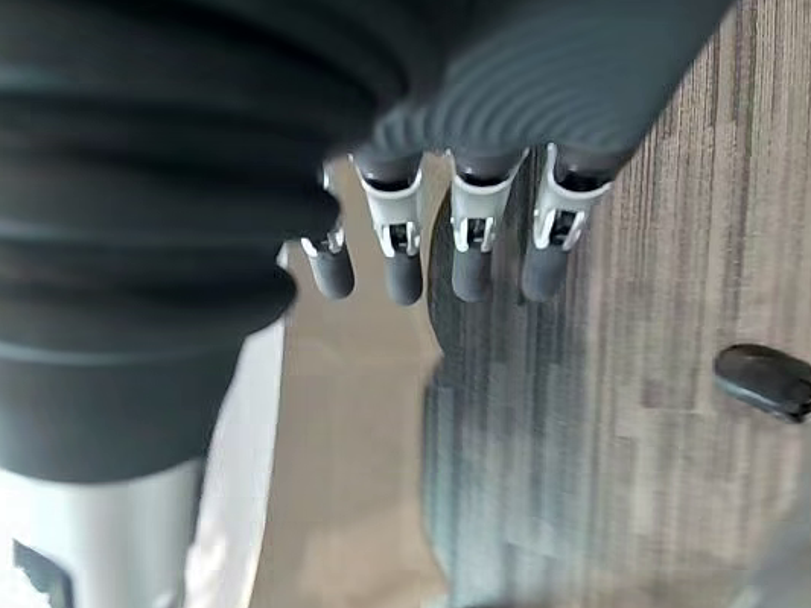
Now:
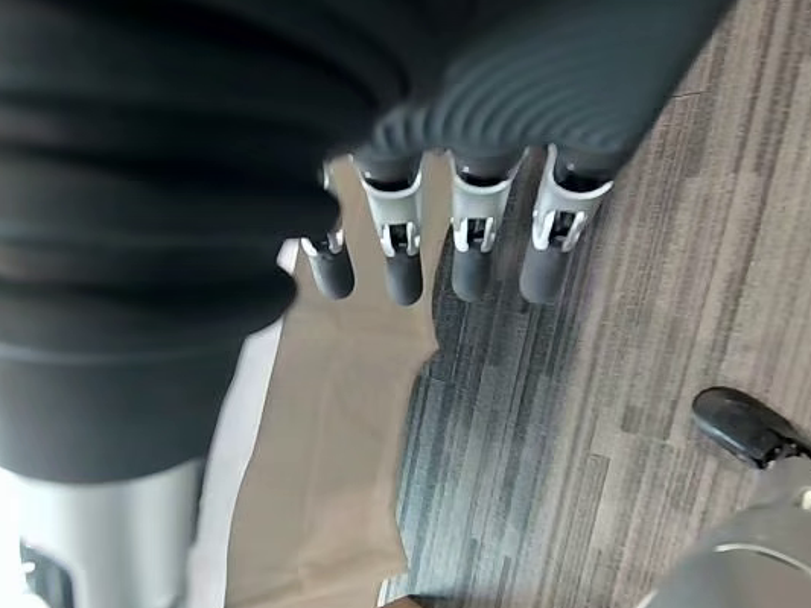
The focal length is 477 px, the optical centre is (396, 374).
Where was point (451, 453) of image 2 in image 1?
[471, 459]
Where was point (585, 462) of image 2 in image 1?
[611, 446]
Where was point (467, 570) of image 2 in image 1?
[508, 577]
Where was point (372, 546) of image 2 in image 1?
[406, 568]
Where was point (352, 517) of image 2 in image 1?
[381, 541]
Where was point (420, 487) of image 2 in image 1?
[446, 499]
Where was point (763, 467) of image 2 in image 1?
[801, 421]
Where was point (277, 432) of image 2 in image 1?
[289, 465]
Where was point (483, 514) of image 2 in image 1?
[514, 516]
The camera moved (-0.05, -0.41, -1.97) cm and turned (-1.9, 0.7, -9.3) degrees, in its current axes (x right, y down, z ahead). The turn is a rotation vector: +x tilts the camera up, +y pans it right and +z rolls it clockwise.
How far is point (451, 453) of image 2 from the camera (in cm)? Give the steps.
Same point in image 1: (471, 459)
Lens distortion: small
With the camera's turn undone = (471, 459) rotated by (1.9, -0.7, 9.3) degrees = (451, 453)
Parallax in x = 451 − 451 = 0 px, too small to triangulate
Estimated depth ≈ 84.5 cm
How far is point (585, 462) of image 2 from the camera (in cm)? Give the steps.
Same point in image 1: (611, 446)
Lens distortion: small
With the camera's turn undone = (611, 446) rotated by (1.9, -0.7, 9.3) degrees = (590, 463)
Parallax in x = 590 − 585 = 5 px, too small to triangulate
Estimated depth ≈ 69.4 cm
